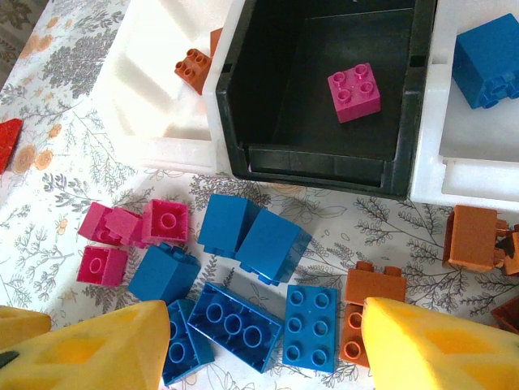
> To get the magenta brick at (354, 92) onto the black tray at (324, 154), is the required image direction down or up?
down
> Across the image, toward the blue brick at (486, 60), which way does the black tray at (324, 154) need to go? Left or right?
right
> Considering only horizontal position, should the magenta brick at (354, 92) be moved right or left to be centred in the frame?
left
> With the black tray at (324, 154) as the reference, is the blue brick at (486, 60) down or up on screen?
up
